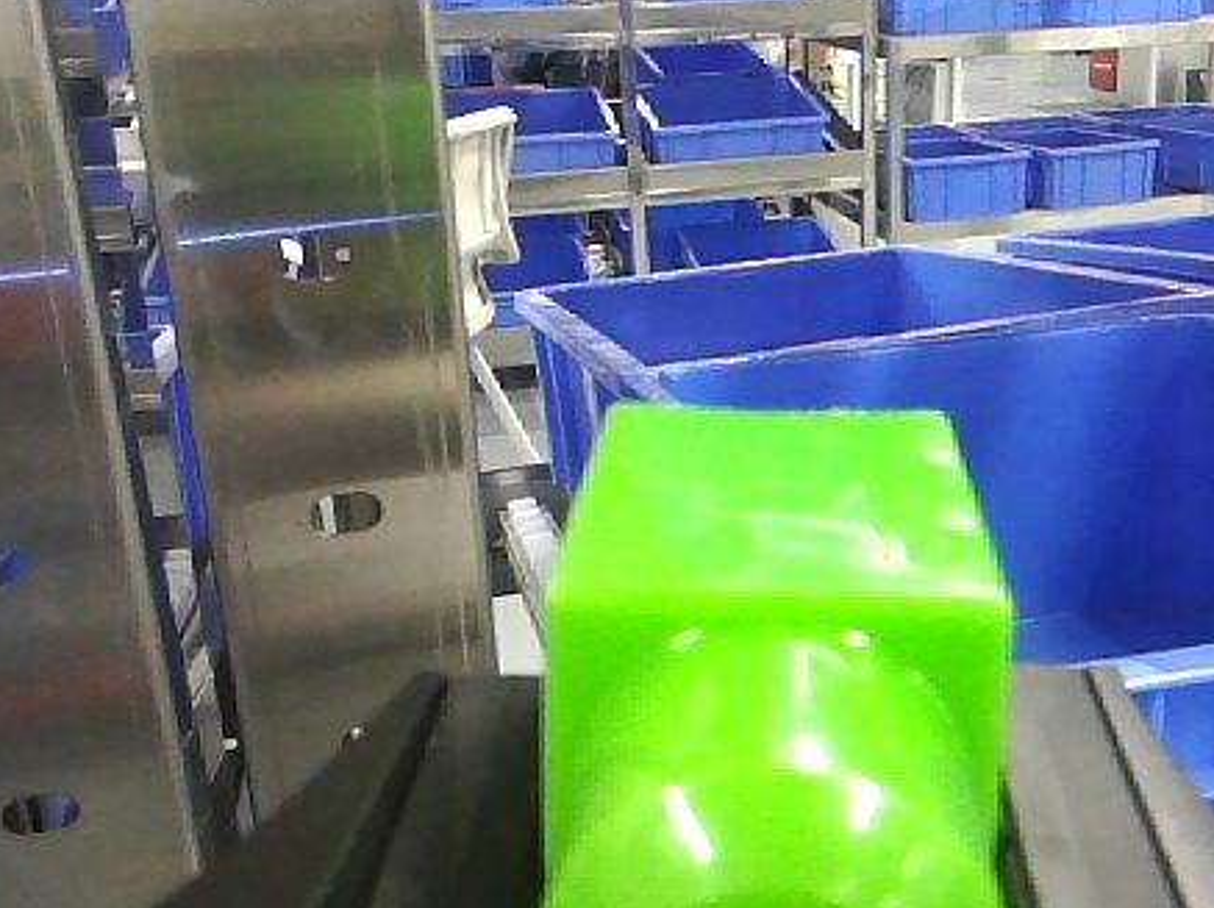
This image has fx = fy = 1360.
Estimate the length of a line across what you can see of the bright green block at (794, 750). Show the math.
Physical span ≈ 3.0 cm
Opposite edges: (541, 749), (1003, 752)
Apparent span = √((1003 - 541)² + (752 - 749)²) = 462 px
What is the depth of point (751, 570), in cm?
8.7
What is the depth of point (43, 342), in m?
0.218
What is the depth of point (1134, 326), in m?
0.715
